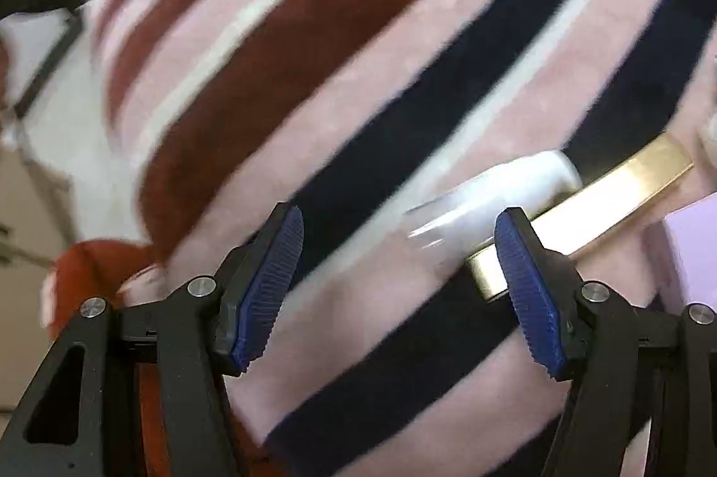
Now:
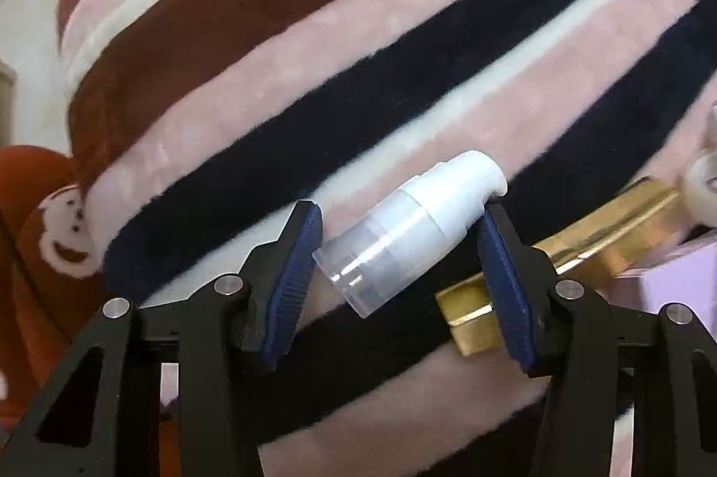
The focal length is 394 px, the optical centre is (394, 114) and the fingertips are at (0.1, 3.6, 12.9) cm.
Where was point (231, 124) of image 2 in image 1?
[287, 180]
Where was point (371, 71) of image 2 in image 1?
[396, 112]
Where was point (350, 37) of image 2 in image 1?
[373, 86]
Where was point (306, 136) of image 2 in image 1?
[352, 179]
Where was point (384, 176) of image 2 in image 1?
[426, 194]
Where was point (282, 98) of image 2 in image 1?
[325, 150]
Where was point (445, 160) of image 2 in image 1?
[475, 175]
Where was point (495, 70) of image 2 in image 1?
[504, 86]
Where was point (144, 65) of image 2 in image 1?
[197, 146]
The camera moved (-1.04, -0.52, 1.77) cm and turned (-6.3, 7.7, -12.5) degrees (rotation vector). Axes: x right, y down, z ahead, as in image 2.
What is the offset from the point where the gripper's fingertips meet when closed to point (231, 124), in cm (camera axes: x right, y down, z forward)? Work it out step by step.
In image 1: (287, 180)
Lens distortion: too large to triangulate
Estimated depth ~ 14.2 cm
Right of the camera ~ -6.2 cm
Down from the camera ~ 0.4 cm
From the fingertips = (right, down, depth) - fingertips = (-6.2, 0.4, 14.2) - (0.1, 3.6, 12.9) = (-6.3, -3.2, 1.3) cm
Is that point where the fingertips would close? no
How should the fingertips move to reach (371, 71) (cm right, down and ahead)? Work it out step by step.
In image 1: (396, 112)
Lens distortion: small
Without the rotation = (396, 112) rotated by (6.3, -7.7, 12.5) degrees = (348, 63)
Disparity in x = 348 - 371 = -23 px
Pixels from centre = 348 - 394 = -46 px
Depth = (focal length * move right - pixels from centre * move ahead) / disparity = (394 * (-1.04) - (-46) * 1.77) / (-23) = (-409.76 - (-81.42)) / (-23) = -328.34 / (-23) = 14.3 cm
Right of the camera = (x - centre x) * depth / focal length = (371 - 394) * 14.3 / 394 = -0.8 cm
Down from the camera = (y - centre y) * depth / focal length = (71 - 114) * 14.3 / 394 = -1.6 cm
From the fingertips = (right, down, depth) - fingertips = (-0.8, -1.6, 14.3) - (0.1, 3.6, 12.9) = (-0.9, -5.2, 1.4) cm
Is that point where the fingertips would close? no
